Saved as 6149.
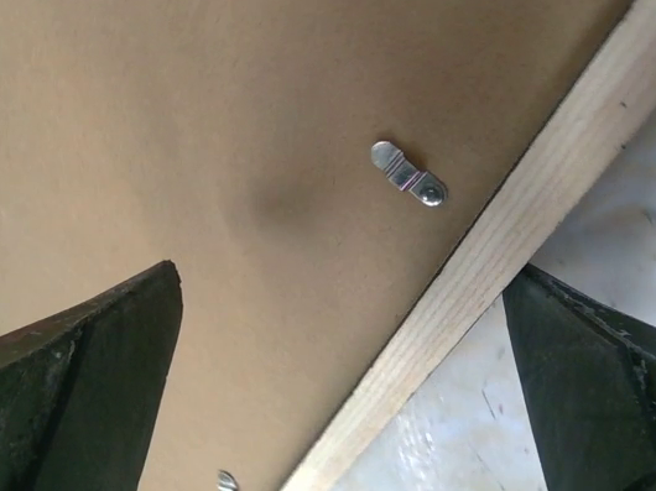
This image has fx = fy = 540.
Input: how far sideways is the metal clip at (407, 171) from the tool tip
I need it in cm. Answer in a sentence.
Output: For the fingers to line up with the metal clip at (407, 171), the hand should shift 1.8 cm right.
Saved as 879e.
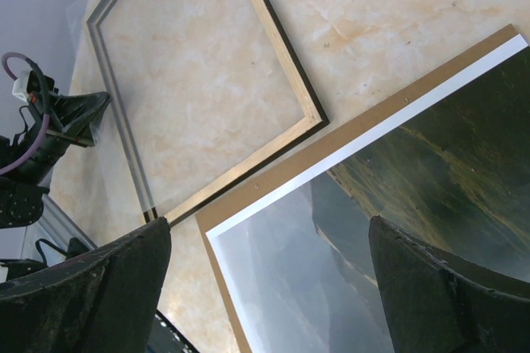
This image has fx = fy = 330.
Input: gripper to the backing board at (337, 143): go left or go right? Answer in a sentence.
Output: Compared with the jaws, the backing board at (337, 143) is off to the right.
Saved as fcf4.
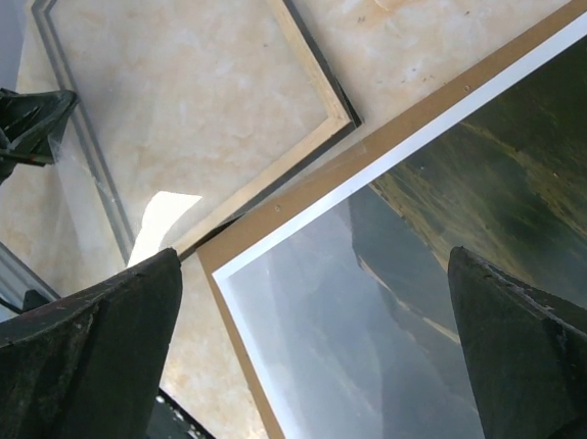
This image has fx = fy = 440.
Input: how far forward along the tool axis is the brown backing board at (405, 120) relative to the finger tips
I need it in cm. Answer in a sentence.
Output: The remaining forward travel before the fingers are even with the brown backing board at (405, 120) is 18.8 cm.
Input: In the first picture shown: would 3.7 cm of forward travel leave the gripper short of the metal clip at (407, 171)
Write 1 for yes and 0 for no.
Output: 0
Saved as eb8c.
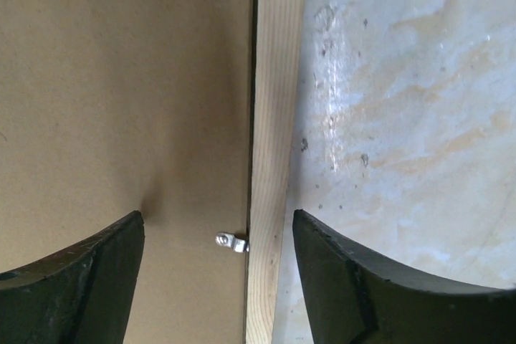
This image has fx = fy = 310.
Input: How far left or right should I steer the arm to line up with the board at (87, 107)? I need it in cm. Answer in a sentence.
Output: The sideways correction needed to align the end effector with the board at (87, 107) is 5.7 cm left.
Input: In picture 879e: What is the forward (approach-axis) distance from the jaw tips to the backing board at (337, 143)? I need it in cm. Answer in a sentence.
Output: The fingertips would come level with the backing board at (337, 143) after a forward move of 17.2 cm.
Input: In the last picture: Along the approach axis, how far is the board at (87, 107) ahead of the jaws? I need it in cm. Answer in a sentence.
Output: Along the gripper's pointing direction, the board at (87, 107) lies ahead of the fingertips by 2.9 cm.
